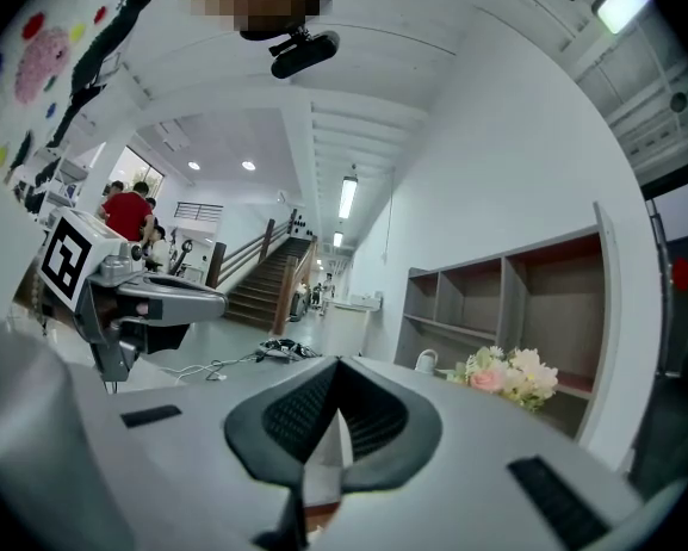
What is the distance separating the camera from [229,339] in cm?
197.5

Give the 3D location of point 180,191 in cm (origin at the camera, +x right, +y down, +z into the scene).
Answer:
(-510.8, -261.2, 416.2)

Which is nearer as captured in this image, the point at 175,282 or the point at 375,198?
the point at 175,282

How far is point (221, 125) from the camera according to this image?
2.155 metres

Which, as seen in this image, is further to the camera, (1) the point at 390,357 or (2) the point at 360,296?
(2) the point at 360,296

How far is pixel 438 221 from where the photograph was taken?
97.7 centimetres

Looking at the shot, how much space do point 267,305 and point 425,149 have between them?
3262 mm

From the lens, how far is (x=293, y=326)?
3457 mm

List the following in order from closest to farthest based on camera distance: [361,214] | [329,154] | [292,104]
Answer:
1. [292,104]
2. [329,154]
3. [361,214]

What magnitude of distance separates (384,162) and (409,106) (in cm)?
100.6

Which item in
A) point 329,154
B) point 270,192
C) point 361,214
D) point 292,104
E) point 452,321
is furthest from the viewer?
point 270,192

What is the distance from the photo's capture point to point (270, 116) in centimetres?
201.4

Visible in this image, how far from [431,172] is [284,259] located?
387.5 centimetres

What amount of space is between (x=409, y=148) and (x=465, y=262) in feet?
5.486

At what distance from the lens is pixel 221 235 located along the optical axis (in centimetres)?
293.9

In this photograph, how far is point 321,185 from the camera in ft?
9.419

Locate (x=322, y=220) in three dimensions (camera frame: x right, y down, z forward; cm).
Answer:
(-51.3, -133.6, 422.6)

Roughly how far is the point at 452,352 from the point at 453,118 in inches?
51.87

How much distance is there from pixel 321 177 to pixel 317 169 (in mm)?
162

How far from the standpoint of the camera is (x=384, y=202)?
2.390 metres

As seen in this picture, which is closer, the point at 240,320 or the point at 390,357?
the point at 390,357

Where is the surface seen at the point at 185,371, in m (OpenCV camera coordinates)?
(-1.189, 0.737, 1.011)

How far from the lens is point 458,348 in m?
0.638
